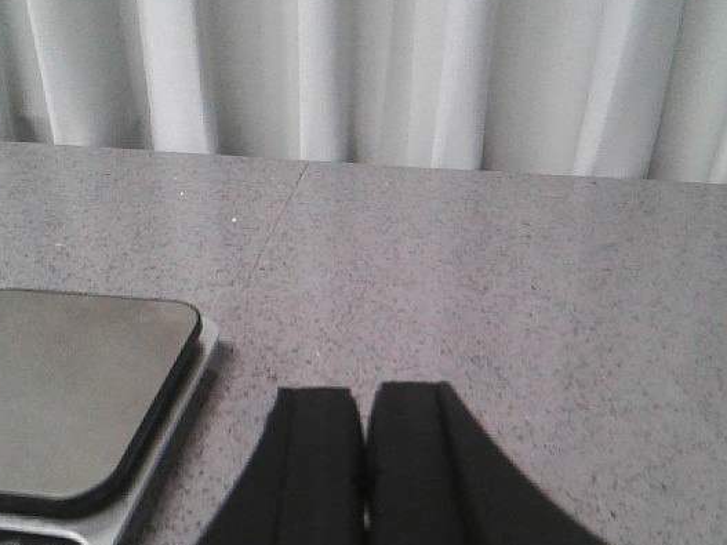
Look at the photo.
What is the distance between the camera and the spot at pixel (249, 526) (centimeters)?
7.6
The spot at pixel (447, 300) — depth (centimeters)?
46.4
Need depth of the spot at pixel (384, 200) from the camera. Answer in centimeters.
59.6
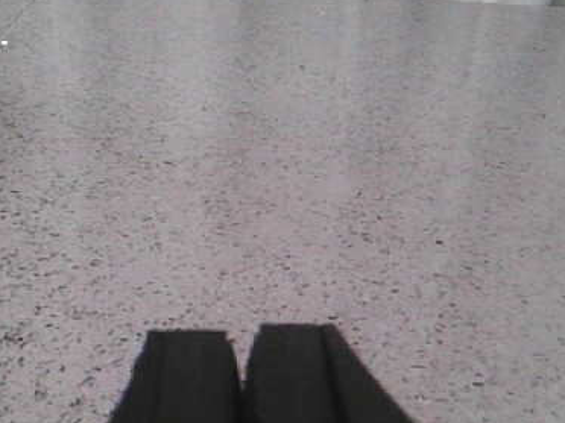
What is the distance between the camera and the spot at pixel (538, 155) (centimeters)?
39.8
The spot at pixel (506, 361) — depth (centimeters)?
25.1
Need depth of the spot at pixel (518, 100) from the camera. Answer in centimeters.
46.9
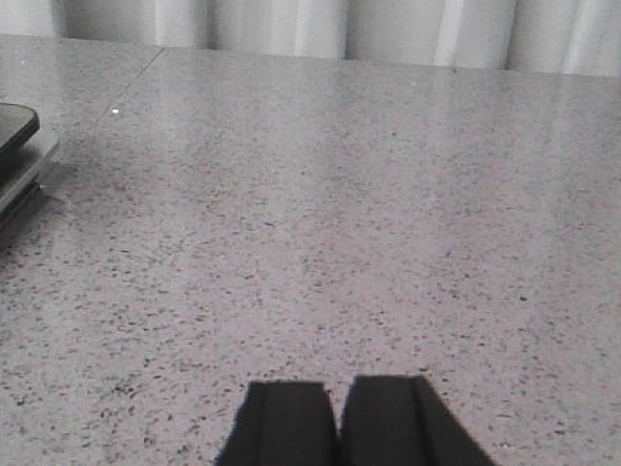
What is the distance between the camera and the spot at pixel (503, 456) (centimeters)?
21.9
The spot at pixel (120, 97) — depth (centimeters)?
52.4
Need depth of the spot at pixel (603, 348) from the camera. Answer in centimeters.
27.4
